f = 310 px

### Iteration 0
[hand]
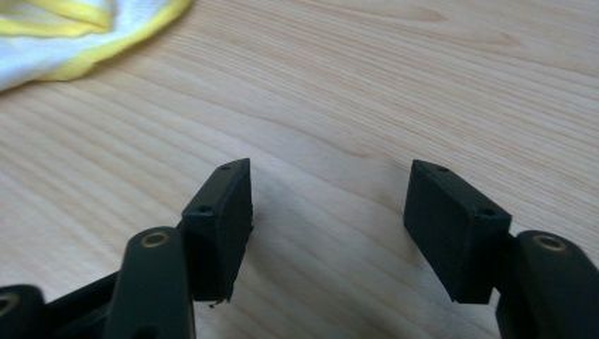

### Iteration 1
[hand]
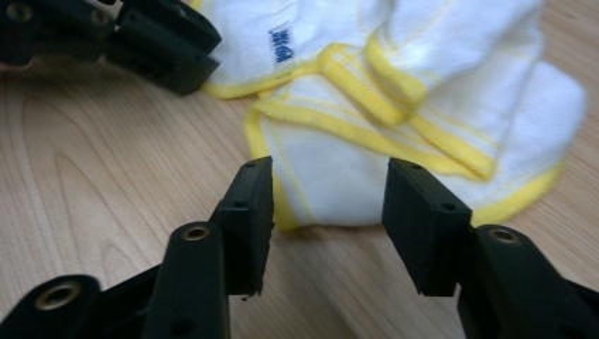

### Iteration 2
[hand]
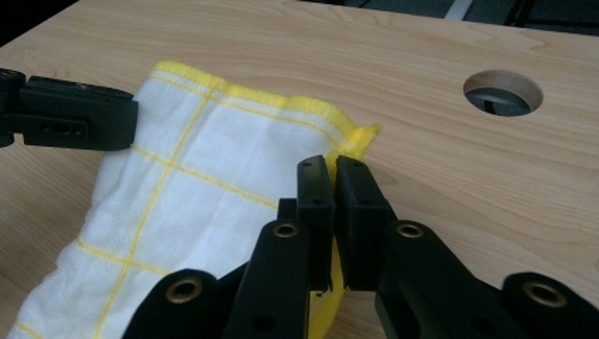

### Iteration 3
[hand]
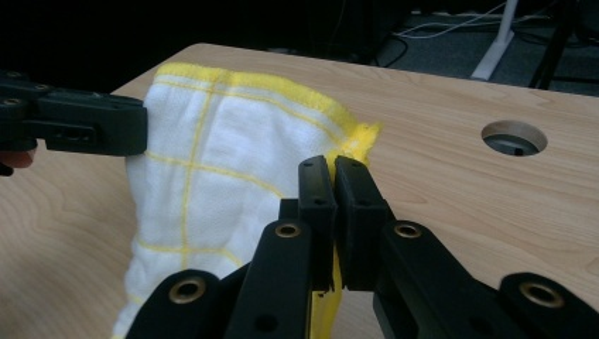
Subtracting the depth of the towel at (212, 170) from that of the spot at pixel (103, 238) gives 14.9 centimetres.
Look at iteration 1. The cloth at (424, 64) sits 11.8 centimetres from the camera.
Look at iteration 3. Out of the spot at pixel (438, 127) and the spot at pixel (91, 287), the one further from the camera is the spot at pixel (438, 127).
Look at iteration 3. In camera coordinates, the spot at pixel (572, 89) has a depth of 117.6 centimetres.
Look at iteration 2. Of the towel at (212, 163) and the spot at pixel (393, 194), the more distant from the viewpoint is the spot at pixel (393, 194).
